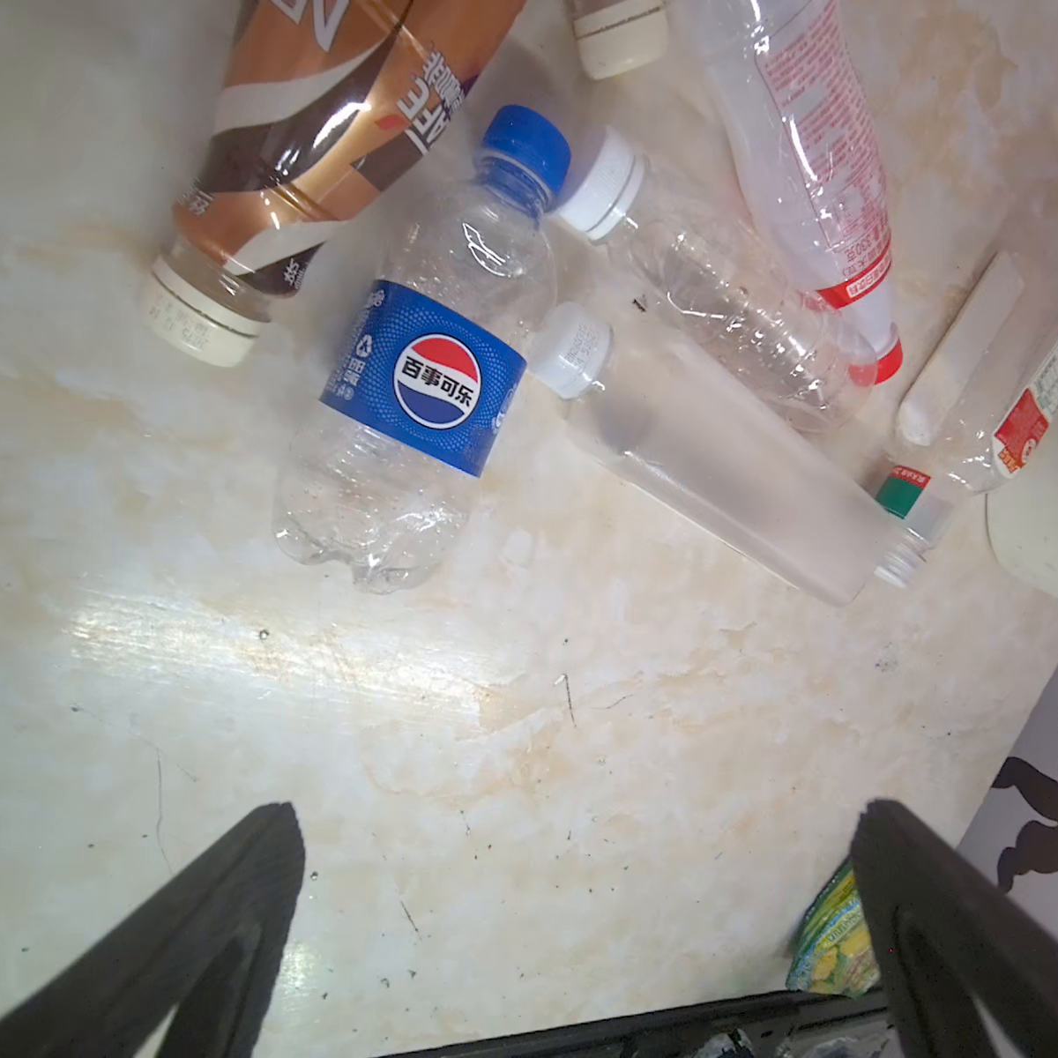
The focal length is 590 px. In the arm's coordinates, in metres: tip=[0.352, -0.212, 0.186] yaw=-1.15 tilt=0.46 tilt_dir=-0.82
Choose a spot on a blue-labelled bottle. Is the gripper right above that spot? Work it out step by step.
Blue-labelled bottle: pixel (390, 450)
Where the gripper would land: (408, 553)
Error right in the image ≈ -0.004 m
Error up in the image ≈ 0.035 m
Image right, in the arm's axes = (cos(yaw), sin(yaw)) = (cos(-1.15), sin(-1.15)) = (0.408, -0.913)
Image up, in the arm's axes = (-sin(yaw), cos(yaw)) = (0.913, 0.408)
Move = error right * image right + error up * image up = -0.004 * (0.408, -0.913) + 0.035 * (0.913, 0.408) = (0.030, 0.018) m
Target = tip + move = (0.352, -0.212) + (0.030, 0.018) = (0.382, -0.194) m
Length of the move = sqrt(0.030^2 + 0.018^2) = 0.035 m
Lined up (within 0.02 m)? 0.035 >= 0.02, so no
